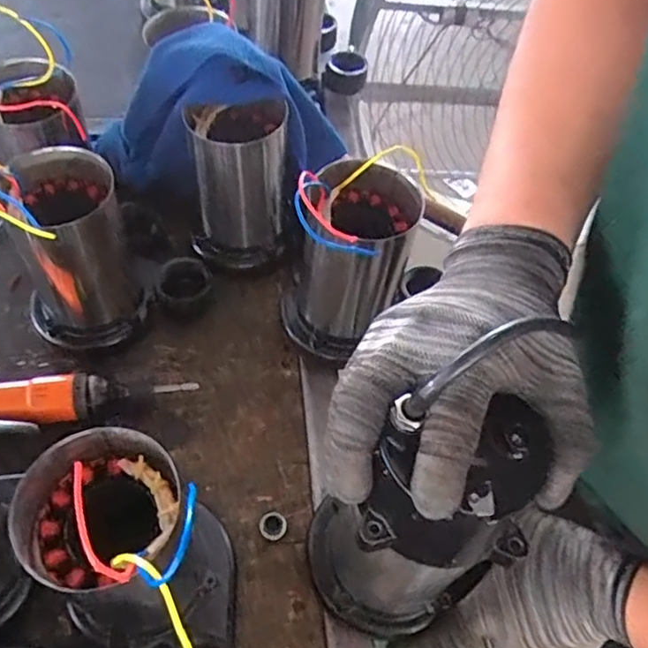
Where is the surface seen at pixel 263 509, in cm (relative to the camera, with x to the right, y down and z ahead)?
(-5.1, 15.7, 52.2)

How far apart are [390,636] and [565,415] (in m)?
0.240

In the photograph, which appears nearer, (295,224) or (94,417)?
(94,417)

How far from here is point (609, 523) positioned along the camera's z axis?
1.428ft

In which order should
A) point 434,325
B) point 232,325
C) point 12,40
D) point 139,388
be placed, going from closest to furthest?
point 434,325 < point 139,388 < point 232,325 < point 12,40

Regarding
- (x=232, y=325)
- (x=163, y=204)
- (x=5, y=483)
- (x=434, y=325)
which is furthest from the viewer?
(x=163, y=204)

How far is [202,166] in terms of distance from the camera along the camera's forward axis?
0.580 meters

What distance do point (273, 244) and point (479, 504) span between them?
1.353 feet

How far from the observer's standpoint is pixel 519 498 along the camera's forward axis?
0.985ft

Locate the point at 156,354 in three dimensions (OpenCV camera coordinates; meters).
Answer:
(-0.160, 0.029, 0.588)

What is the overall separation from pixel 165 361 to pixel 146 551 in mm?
268

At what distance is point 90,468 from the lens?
15.01 inches

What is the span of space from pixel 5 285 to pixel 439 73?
0.861 metres

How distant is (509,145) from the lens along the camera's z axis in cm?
39.0

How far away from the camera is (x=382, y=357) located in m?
0.310

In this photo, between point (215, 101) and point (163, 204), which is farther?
point (163, 204)

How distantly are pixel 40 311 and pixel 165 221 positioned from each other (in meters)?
0.182

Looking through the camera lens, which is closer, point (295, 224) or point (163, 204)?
point (295, 224)

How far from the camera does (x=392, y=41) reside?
44.14 inches

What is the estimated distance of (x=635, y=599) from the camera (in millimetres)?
402

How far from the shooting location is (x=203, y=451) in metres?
0.539

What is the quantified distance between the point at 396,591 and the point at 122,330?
33.0 cm

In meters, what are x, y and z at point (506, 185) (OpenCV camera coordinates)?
(0.111, -0.084, 0.385)
